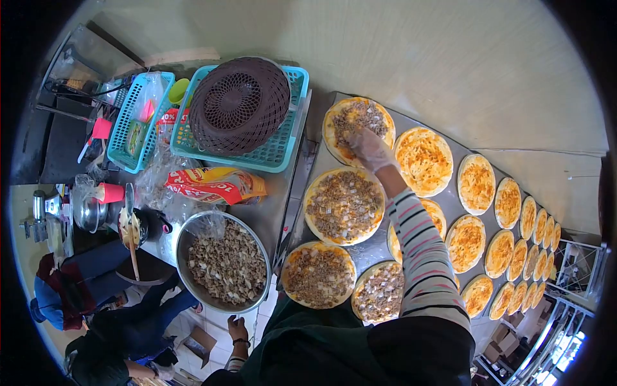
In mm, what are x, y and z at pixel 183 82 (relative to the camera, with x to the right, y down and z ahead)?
(-357, -327, 384)

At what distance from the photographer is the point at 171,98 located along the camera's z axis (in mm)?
399

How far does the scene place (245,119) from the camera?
12.97 inches

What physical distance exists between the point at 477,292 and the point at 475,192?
1.264ft

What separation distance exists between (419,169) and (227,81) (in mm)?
522

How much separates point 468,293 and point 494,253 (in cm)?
18.3

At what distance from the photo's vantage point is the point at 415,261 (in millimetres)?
318

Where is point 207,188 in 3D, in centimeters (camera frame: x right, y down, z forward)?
(-13.5, -1.7, 23.0)

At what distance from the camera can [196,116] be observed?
32.6 centimetres

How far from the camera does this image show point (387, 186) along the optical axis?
0.397 meters

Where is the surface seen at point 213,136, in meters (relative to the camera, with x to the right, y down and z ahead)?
(-0.193, -0.126, 0.336)

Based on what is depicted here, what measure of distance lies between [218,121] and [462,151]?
698 millimetres

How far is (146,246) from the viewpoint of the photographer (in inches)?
17.83

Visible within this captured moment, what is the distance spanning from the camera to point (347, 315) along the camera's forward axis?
0.497m

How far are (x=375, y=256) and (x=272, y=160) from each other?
379 millimetres

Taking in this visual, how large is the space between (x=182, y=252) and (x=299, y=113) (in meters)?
0.447

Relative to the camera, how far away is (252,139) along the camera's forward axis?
1.129ft

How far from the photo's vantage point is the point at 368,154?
0.405 metres
